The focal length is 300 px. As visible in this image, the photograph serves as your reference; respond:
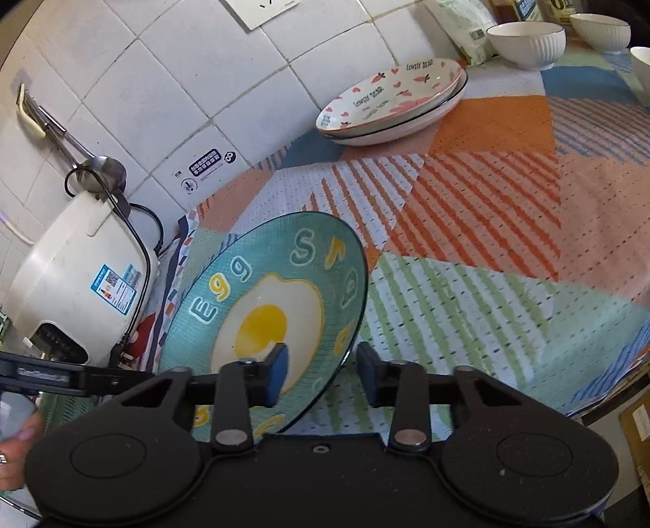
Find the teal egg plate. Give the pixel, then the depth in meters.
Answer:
[280, 300], 0.235 meters

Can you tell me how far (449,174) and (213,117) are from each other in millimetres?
378

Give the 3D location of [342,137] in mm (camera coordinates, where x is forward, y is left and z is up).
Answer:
(293, -23, 152)

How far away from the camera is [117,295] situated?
0.35 metres

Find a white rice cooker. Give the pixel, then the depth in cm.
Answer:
(81, 280), 30.1 cm

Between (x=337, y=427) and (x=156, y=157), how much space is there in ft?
1.64

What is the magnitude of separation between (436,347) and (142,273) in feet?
1.38

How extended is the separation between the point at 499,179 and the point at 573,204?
0.207 ft

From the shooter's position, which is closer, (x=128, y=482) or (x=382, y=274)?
(x=128, y=482)

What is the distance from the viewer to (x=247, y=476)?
0.05 meters

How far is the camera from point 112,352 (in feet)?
1.08

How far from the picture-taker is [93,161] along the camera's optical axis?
342 mm

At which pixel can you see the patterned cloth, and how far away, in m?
(466, 252), 0.173 m

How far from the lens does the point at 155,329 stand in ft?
1.14

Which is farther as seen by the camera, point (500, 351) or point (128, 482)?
point (500, 351)

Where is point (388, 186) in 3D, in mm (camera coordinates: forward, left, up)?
(257, -60, 86)

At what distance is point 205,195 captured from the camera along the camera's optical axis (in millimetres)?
500

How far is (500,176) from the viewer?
0.19 metres

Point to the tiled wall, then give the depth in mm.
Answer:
[204,81], 364 mm

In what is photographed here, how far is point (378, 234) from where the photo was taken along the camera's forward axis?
22.7 centimetres

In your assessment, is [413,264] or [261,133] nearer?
[413,264]
